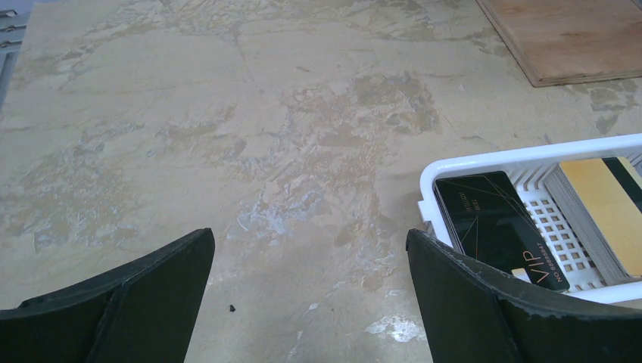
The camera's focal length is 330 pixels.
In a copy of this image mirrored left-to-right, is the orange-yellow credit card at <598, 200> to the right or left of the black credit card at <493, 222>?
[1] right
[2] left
[2]
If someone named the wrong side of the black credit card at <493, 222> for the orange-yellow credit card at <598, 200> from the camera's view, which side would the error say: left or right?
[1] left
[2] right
[1]
